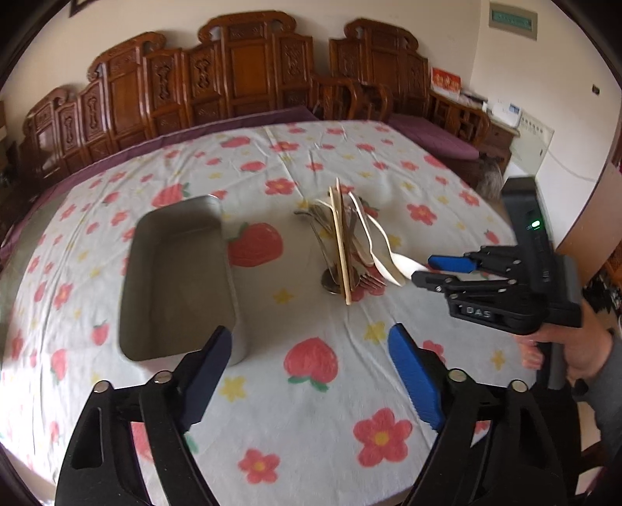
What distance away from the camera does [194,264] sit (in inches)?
10.91

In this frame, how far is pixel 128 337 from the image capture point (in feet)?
0.55

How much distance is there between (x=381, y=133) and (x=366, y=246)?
0.49 metres

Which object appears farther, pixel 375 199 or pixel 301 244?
pixel 375 199

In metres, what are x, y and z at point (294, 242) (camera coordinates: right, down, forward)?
(-0.020, -0.028, 0.306)

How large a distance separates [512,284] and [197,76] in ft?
4.65

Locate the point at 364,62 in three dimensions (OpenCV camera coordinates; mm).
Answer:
(312, -1179, 994)

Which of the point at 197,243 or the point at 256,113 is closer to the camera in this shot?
the point at 197,243

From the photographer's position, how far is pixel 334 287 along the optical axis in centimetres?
26.3

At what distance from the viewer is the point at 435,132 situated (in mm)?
977

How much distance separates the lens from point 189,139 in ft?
2.81

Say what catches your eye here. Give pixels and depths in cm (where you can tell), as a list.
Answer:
- strawberry-and-flower tablecloth [311, 408]: 18.2 cm
- empty metal tray [225, 273]
- purple cushion [435, 136]: 93.0 cm

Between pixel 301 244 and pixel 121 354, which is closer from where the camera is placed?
pixel 121 354

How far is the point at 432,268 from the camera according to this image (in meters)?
0.27

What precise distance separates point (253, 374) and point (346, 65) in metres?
1.49

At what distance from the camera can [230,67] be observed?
34.03 inches

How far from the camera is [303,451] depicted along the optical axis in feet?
0.51

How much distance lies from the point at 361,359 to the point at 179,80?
140.5 cm
